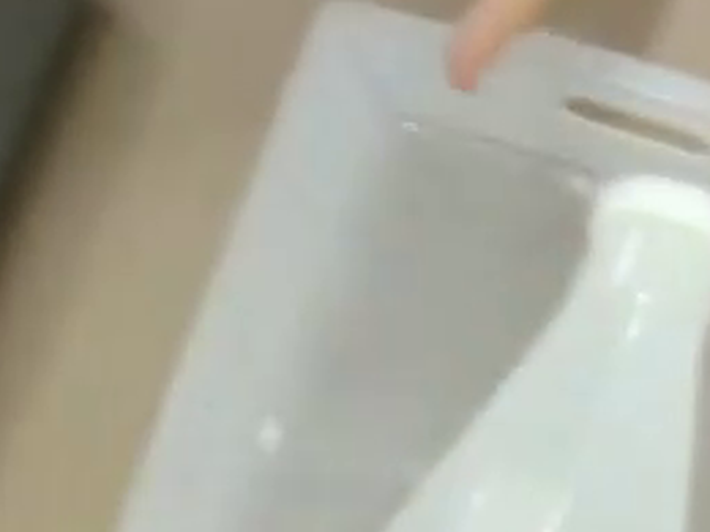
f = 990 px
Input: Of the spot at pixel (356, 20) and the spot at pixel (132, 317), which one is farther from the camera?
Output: The spot at pixel (132, 317) is deeper.
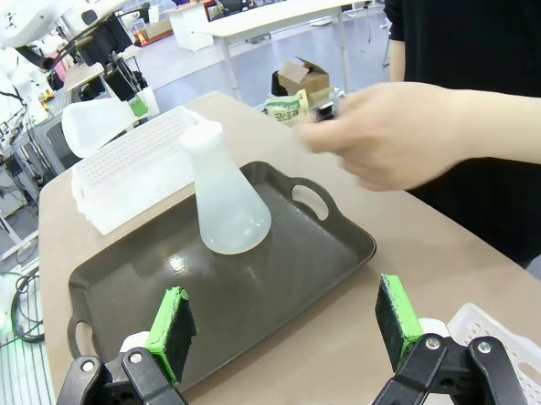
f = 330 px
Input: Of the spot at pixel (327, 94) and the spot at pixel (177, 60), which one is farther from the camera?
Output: The spot at pixel (177, 60) is deeper.
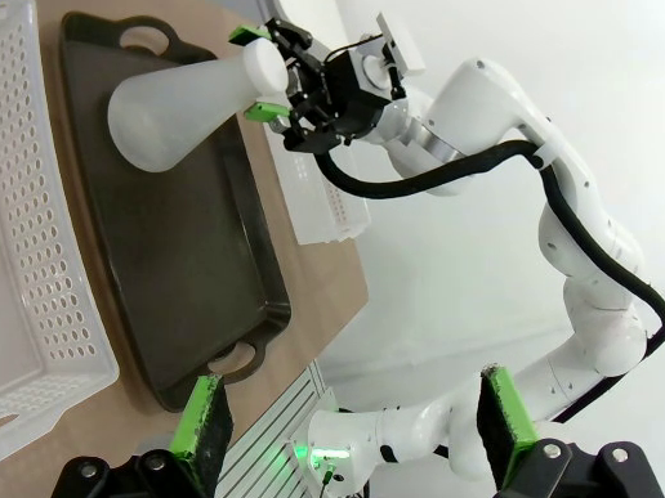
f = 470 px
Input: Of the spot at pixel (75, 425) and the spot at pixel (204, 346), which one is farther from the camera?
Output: The spot at pixel (204, 346) is deeper.
